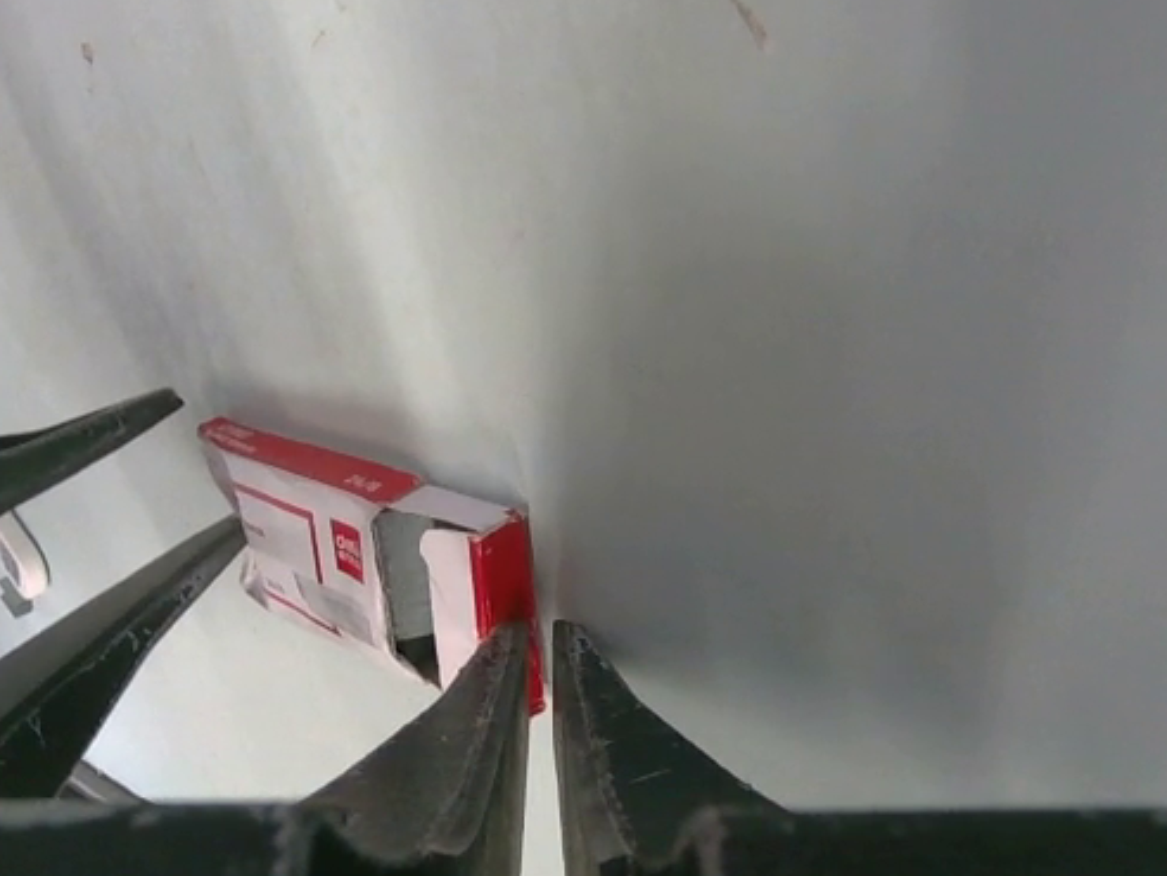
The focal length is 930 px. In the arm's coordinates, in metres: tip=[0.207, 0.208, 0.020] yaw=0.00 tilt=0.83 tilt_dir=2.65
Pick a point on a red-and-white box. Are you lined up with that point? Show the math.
Red-and-white box: pixel (399, 566)
Where the gripper would land if lowered straight down: (561, 628)
Gap right in the image ≈ -0.031 m
Gap up in the image ≈ 0.002 m
Image right, in the arm's axes = (cos(yaw), sin(yaw)) = (cos(0.00), sin(0.00)) = (1.000, 0.000)
Image up, in the arm's axes = (-sin(yaw), cos(yaw)) = (0.000, 1.000)
Move = gap right * image right + gap up * image up = -0.031 * (1.000, 0.000) + 0.002 * (0.000, 1.000) = (-0.031, 0.002) m
Goal = tip + move = (0.207, 0.208) + (-0.031, 0.002) = (0.176, 0.210) m
Distance to move = sqrt((-0.031)^2 + 0.002^2) = 0.031 m
Lined up (within 0.02 m)? 0.031 >= 0.02, so no
